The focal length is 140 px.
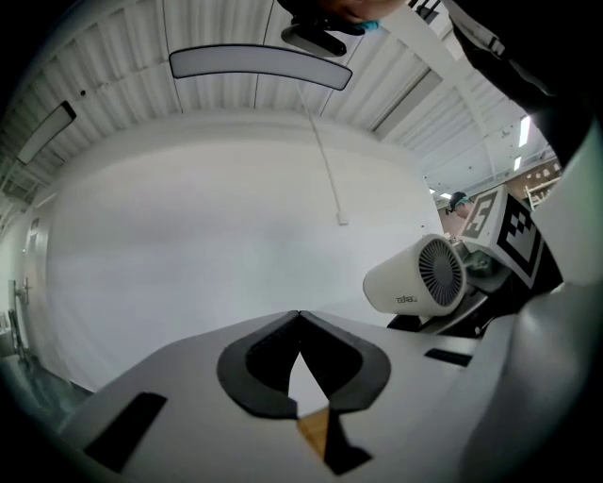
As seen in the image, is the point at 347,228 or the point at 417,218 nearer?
the point at 347,228

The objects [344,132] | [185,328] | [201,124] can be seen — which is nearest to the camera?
[185,328]

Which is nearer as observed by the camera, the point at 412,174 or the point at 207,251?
the point at 207,251

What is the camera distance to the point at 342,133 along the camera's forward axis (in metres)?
1.133

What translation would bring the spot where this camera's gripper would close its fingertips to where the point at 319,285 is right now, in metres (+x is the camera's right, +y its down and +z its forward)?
(0.097, 0.176, 0.603)

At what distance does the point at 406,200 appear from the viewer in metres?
1.233

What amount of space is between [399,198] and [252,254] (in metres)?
1.397

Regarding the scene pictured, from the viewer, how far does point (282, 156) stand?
0.834 meters

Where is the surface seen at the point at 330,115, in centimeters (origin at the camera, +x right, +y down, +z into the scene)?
(31.0, -126.7, 114.6)

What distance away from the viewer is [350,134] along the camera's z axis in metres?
1.176

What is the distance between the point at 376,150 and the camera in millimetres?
1267

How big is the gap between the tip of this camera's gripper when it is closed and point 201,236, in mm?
644

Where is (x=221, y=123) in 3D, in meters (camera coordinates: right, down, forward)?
(-0.537, -0.818, 0.746)

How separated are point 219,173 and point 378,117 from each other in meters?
1.731

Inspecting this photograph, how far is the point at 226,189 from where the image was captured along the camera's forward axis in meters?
0.652

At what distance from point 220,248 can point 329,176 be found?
80.8cm

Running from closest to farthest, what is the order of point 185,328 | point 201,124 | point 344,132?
point 185,328 → point 201,124 → point 344,132

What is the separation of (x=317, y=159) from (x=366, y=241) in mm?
667

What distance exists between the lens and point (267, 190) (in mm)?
749

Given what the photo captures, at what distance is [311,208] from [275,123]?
0.752 metres

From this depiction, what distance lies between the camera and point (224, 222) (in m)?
0.612

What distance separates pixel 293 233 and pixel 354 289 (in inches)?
18.96

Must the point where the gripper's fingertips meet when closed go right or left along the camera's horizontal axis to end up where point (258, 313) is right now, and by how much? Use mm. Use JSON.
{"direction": "left", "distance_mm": 191}

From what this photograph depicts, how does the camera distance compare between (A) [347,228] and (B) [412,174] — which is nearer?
(A) [347,228]

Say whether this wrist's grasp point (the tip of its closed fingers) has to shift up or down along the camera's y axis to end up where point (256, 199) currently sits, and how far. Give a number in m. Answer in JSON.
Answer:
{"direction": "up", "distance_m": 0.273}

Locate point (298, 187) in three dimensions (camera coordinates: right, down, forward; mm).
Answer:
(-8, -322, 819)

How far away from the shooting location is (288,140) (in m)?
0.890
